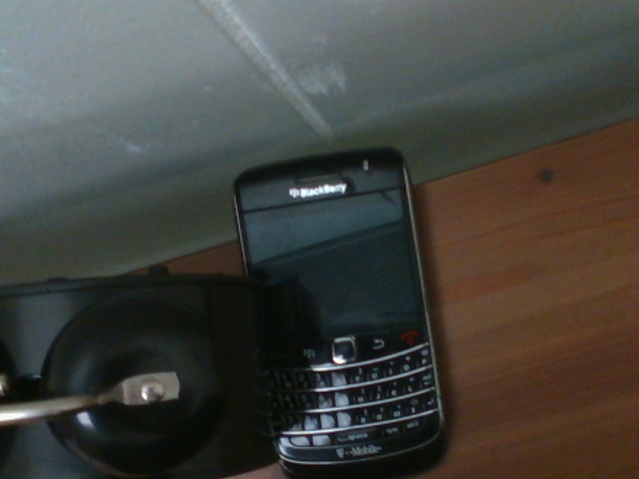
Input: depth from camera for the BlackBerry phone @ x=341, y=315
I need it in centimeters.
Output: 28.1 cm.
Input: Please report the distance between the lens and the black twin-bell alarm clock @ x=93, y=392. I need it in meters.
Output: Around 0.186 m.
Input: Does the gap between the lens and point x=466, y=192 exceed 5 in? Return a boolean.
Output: True
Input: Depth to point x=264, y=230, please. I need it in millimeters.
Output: About 285 mm from the camera.
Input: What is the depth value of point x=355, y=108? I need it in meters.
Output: It's roughly 0.289 m from the lens.
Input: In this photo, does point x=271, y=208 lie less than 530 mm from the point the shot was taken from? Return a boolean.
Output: True
